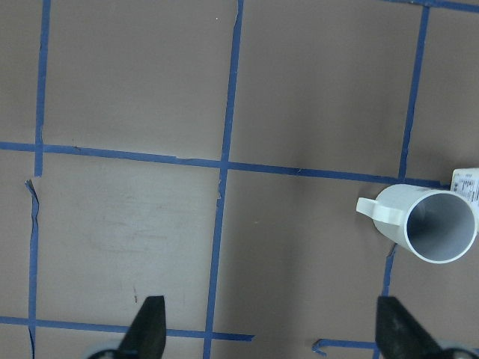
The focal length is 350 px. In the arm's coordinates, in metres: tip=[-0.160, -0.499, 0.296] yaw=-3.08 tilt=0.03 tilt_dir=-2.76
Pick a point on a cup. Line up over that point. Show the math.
Cup: at (431, 222)
Where the gripper would land: (244, 203)
Error right in the picture ≈ 0.238 m
Error up in the picture ≈ -0.026 m
Picture right, in the arm's axes = (cos(yaw), sin(yaw)) = (cos(-3.08), sin(-3.08)) = (-0.998, -0.062)
Picture up, in the arm's axes = (-sin(yaw), cos(yaw)) = (0.062, -0.998)
Move = error right × picture right + error up × picture up = 0.238 × (-0.998, -0.062) + (-0.026) × (0.062, -0.998) = (-0.239, 0.011) m
Goal = tip + move = (-0.160, -0.499) + (-0.239, 0.011) = (-0.399, -0.488) m
Length of the move = √((-0.239)² + 0.011²) = 0.239 m
Already lined up (within 0.02 m)? 0.239 ≥ 0.02, so no
